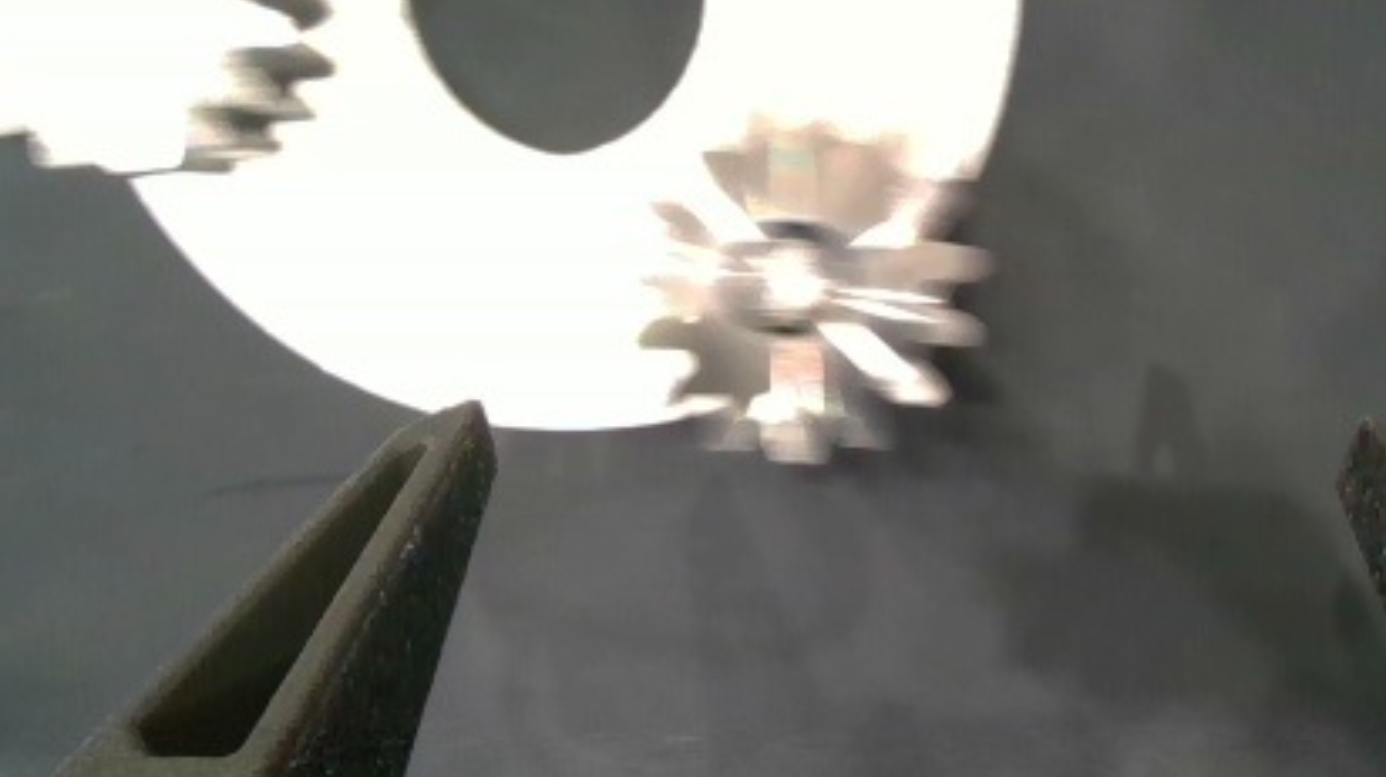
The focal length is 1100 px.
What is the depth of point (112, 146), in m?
0.150
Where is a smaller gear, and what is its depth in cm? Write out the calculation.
Pixel: (809, 287)
Endpoints: (650, 278), (962, 309)
Size in the image = sqrt((962 - 650)^2 + (309 - 278)^2) = 314 px
Real size: about 4.7 cm
Distance = focal length * real size / size in the image = 1100 * 4.7 / 314 = 16.5 cm
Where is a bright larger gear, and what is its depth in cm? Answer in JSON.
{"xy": [112, 1], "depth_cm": 14.0}
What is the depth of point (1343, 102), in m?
0.191
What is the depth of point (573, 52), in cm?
17.4
